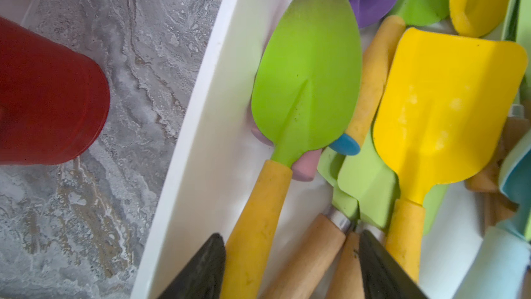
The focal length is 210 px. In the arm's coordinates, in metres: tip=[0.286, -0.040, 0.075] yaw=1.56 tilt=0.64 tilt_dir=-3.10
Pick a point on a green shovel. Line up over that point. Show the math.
Green shovel: pixel (305, 73)
Spot straight below the gripper: (294, 209)
Error right in the image: about 0.007 m
Error up in the image: about 0.077 m
Image right, in the arm's axes = (cos(yaw), sin(yaw)) = (cos(1.56), sin(1.56)) = (0.011, 1.000)
Image up, in the arm's axes = (-sin(yaw), cos(yaw)) = (-1.000, 0.011)
Move = error right * image right + error up * image up = 0.007 * (0.011, 1.000) + 0.077 * (-1.000, 0.011) = (-0.077, 0.008) m
New position = tip + move = (0.286, -0.040) + (-0.077, 0.008) = (0.209, -0.032) m
Length of the move = sqrt((-0.077)^2 + 0.008^2) = 0.077 m
Lined up before the move (within 0.02 m)? 0.077 >= 0.02, so no
